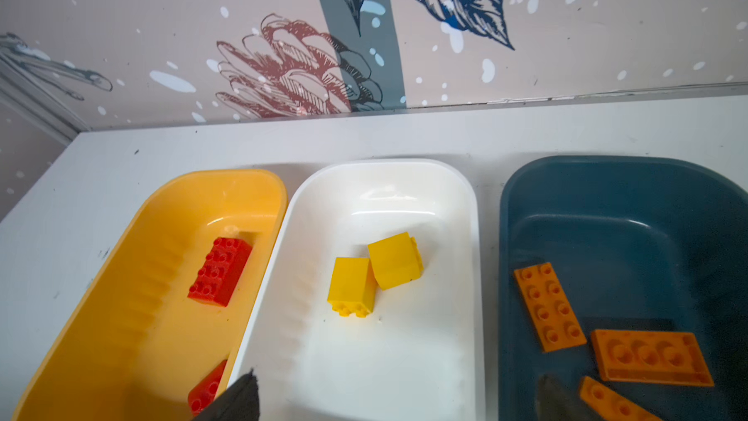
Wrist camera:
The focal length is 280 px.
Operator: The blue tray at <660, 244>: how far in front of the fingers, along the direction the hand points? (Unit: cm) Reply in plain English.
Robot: Something like 14.9 centimeters.
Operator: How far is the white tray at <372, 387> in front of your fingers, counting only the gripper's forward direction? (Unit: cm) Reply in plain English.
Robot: Something like 8.6 centimeters.
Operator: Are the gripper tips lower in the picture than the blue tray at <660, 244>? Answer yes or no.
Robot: Yes.
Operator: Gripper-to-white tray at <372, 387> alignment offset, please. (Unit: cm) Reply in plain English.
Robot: Correction is 2.1 centimeters left and 12.1 centimeters down.
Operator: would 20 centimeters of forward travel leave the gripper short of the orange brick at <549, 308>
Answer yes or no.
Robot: No
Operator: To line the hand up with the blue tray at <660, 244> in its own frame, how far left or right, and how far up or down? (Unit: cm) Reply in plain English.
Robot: To line the gripper up with the blue tray at <660, 244> in its own frame, it should move 22.7 centimeters right and 3.1 centimeters down.
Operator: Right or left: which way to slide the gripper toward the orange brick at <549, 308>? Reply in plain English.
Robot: Confirmed: right.
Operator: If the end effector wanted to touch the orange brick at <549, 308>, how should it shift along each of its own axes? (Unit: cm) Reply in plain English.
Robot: It's 12.2 centimeters right, 6.6 centimeters down and 11.3 centimeters forward in the gripper's frame.
